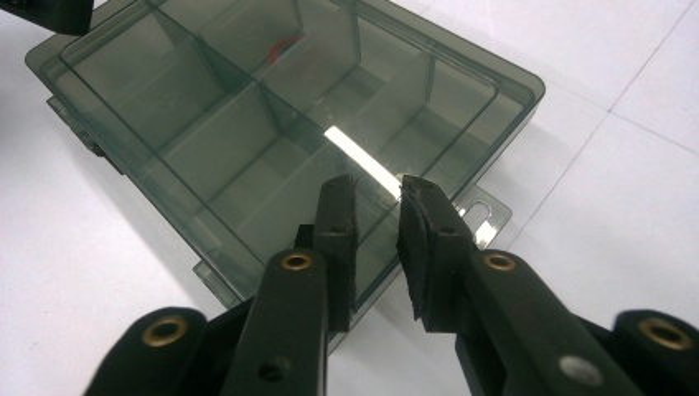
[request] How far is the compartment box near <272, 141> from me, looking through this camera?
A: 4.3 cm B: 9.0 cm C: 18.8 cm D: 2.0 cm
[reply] C
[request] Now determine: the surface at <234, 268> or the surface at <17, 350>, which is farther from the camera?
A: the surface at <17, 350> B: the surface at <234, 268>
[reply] A
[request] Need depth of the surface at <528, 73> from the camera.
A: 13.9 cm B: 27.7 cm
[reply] A
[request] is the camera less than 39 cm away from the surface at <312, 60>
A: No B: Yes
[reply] B
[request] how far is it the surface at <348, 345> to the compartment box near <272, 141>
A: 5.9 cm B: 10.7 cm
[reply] B
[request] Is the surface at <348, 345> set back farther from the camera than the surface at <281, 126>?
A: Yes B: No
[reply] B
